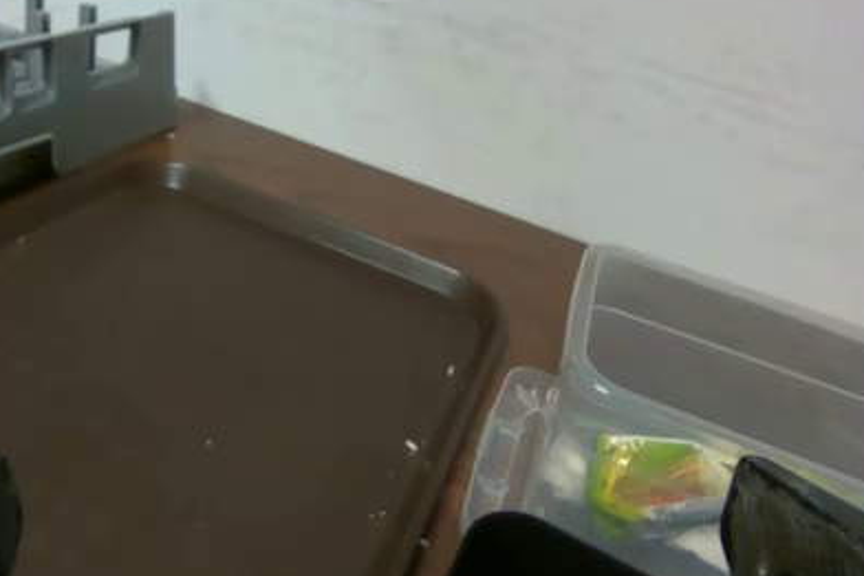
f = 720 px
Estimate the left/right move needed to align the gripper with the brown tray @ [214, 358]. Estimate: 3.1 in to the left.
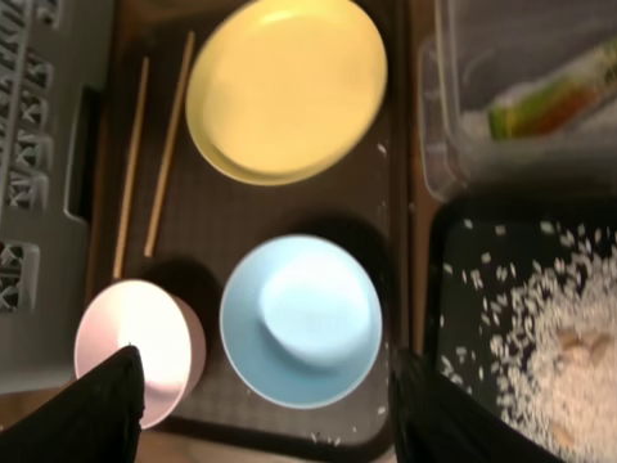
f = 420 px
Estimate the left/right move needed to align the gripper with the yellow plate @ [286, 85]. Estimate: 0.8 in to the right.
